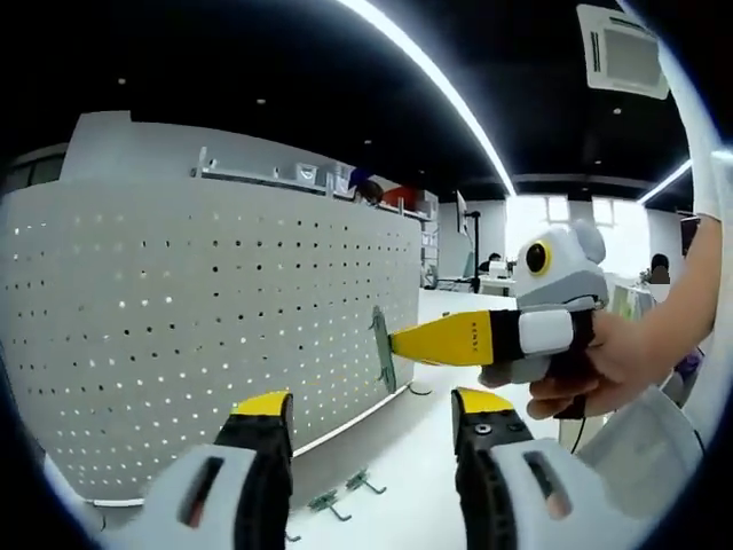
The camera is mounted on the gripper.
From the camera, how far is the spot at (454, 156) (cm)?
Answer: Approximately 357.3 cm.
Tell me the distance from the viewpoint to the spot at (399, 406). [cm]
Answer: Approximately 43.9 cm.
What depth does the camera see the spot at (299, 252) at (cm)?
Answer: Approximately 28.1 cm.
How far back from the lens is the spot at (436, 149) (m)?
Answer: Approximately 3.401 m.
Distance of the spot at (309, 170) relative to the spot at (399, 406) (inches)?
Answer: Approximately 104.4 in.
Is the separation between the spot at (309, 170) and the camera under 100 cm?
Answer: Nope.
